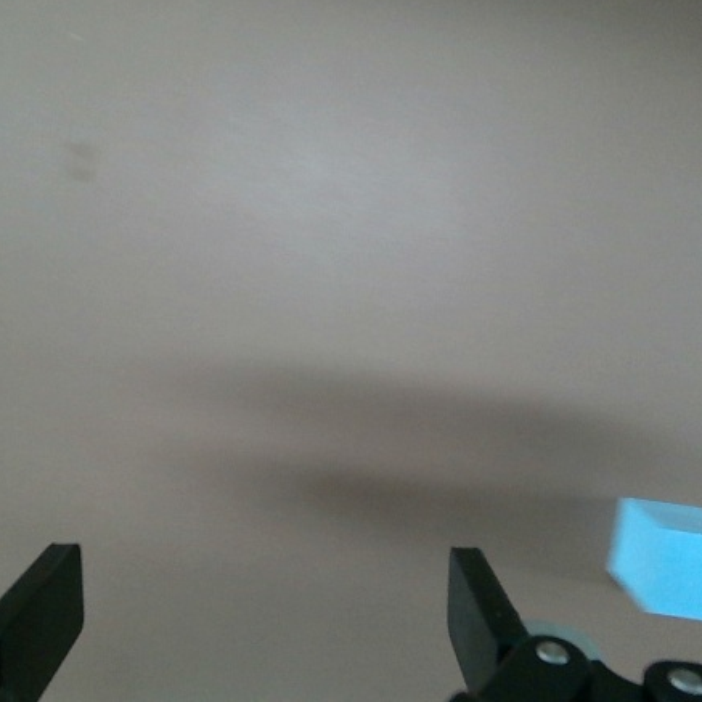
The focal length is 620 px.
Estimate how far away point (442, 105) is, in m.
0.448
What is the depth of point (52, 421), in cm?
50.2
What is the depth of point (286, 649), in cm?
50.9
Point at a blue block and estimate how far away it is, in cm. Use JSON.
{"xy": [683, 563], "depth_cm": 41.8}
